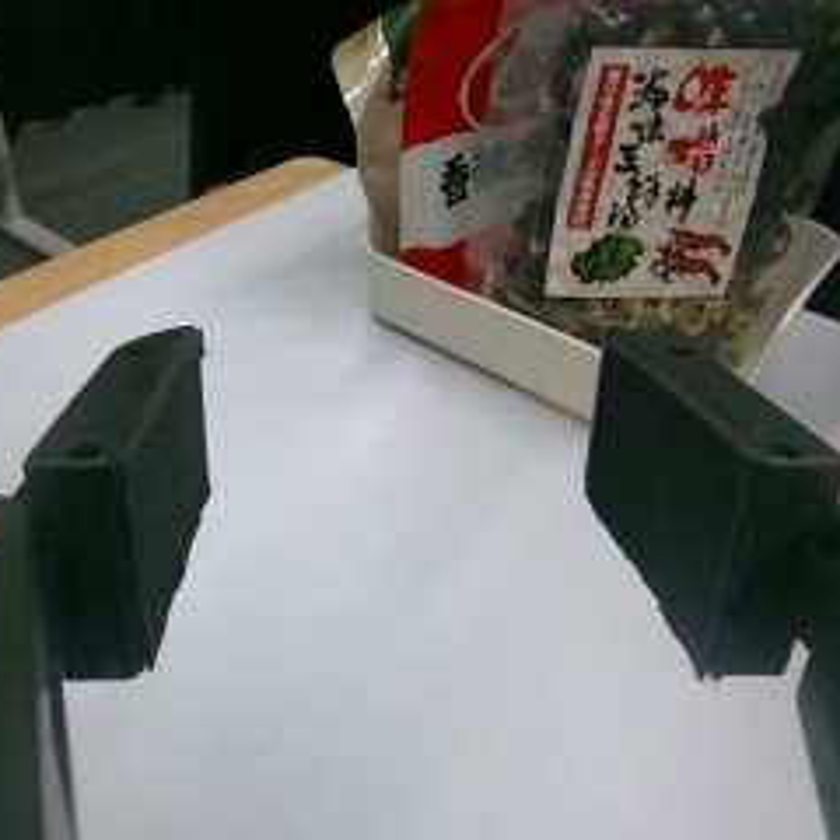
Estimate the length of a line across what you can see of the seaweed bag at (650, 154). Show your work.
Physical span ≈ 16.0 cm
Endpoints: (484, 126), (812, 183)
Apparent span = √((812 − 484)² + (183 − 126)²) = 333 px
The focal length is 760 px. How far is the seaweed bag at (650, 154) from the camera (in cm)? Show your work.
Depth = focal length × physical span / apparent span = 760 × 16.0 / 333 = 36.5 cm
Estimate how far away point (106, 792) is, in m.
0.247
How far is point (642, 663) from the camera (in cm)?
30.1
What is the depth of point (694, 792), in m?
0.264
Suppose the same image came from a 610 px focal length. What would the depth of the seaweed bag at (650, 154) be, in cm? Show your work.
Depth = focal length × physical span / apparent span = 610 × 16.0 / 333 = 29.3 cm
